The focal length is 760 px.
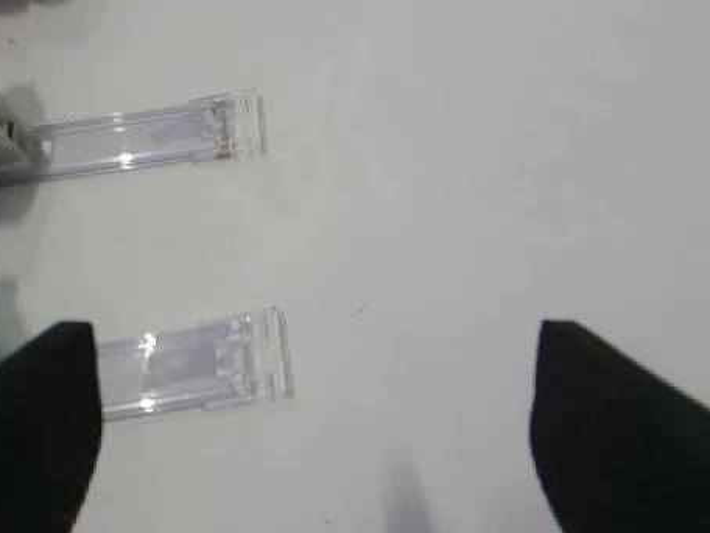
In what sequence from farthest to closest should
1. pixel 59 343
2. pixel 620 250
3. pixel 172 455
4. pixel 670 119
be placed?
pixel 670 119, pixel 620 250, pixel 172 455, pixel 59 343

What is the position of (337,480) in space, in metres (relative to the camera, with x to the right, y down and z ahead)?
(-0.007, 0.084, 0.306)

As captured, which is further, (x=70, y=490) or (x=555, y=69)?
(x=555, y=69)

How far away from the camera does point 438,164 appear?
373 mm

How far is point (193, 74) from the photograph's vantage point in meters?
0.404

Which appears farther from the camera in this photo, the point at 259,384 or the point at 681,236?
the point at 681,236

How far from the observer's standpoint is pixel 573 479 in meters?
0.109

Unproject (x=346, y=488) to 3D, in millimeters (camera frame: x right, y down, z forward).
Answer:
(-4, 86, 304)

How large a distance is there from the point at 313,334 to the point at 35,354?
234 millimetres

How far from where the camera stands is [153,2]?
1.409 ft

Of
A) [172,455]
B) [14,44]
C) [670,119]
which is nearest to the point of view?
[172,455]

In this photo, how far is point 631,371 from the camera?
0.336 ft

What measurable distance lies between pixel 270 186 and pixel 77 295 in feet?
0.339

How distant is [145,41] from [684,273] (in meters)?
0.300

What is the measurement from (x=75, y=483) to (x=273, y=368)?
0.216m

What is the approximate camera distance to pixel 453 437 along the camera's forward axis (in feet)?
1.027

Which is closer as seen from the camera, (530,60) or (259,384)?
(259,384)

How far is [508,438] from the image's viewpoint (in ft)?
1.025

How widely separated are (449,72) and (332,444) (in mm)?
204

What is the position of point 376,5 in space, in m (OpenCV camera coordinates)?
(0.012, -0.148, 0.423)

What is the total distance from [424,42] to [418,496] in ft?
0.773

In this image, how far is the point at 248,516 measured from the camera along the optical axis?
300mm

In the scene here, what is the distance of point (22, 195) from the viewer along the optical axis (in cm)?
37.1
